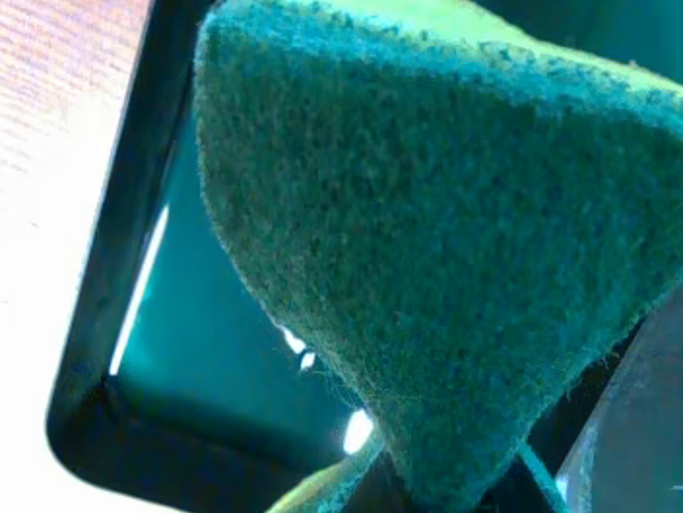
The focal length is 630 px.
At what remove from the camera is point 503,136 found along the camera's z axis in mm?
60

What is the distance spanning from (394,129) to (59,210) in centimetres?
23.0

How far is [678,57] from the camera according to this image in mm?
212

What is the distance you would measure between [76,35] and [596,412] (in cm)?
23.6

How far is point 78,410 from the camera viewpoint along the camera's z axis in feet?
0.87

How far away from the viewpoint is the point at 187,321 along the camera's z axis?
0.27m

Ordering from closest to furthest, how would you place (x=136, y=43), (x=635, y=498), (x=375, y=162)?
(x=375, y=162) < (x=136, y=43) < (x=635, y=498)

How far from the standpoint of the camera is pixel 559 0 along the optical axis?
0.693 feet

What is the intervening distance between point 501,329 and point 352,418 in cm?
22.3

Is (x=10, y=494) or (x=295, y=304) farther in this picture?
(x=10, y=494)

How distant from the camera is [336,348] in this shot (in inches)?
3.00

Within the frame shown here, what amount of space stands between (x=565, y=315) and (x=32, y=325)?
26.4cm

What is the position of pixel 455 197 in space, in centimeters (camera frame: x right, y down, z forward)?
(1.2, -0.6, 6.3)

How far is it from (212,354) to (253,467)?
55 millimetres

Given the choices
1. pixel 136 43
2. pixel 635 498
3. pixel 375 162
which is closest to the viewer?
pixel 375 162

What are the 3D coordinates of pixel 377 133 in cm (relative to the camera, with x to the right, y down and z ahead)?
(0.4, -1.2, 6.3)

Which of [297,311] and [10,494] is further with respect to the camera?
[10,494]

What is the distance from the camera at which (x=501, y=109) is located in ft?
0.19

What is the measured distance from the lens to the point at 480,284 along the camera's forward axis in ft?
0.21

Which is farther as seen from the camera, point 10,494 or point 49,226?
point 10,494

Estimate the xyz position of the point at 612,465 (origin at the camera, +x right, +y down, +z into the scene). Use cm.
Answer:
(12.2, 9.5, 27.1)

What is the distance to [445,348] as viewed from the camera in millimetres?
69
